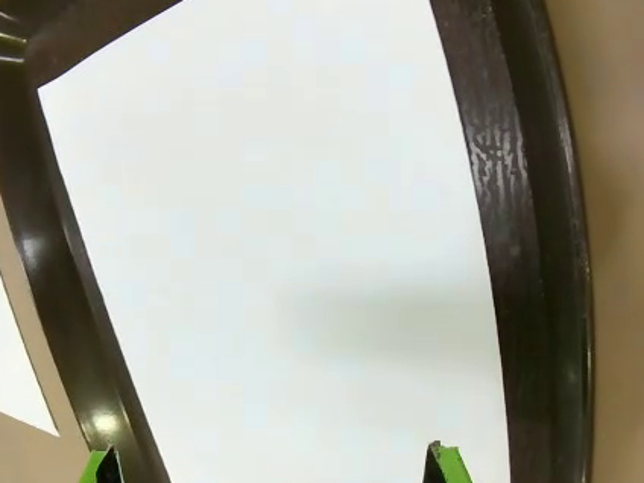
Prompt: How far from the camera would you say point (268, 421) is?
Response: 24.6 centimeters

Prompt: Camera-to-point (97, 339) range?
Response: 30.5 centimeters

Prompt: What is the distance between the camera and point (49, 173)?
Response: 28.5 centimeters

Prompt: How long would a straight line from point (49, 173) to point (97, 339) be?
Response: 10.3 centimeters

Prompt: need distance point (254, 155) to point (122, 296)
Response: 12.5 centimeters

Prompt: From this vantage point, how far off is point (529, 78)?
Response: 14.4 centimeters

